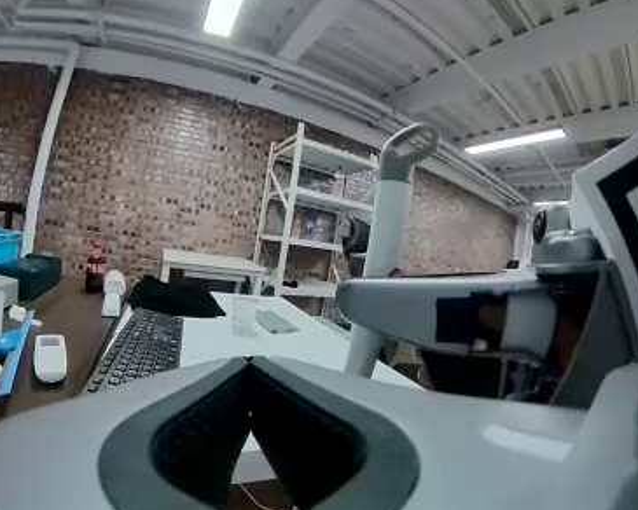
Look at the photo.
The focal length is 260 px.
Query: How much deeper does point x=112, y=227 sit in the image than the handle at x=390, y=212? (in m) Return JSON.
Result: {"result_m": 1.61}
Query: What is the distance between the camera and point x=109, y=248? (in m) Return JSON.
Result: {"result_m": 1.77}
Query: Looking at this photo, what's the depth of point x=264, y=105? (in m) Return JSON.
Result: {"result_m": 2.46}
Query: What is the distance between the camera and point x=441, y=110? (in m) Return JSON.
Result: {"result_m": 3.27}
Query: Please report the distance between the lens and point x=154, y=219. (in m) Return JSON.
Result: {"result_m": 1.98}
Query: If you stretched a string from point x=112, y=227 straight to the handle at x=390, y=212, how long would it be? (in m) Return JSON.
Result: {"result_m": 2.40}
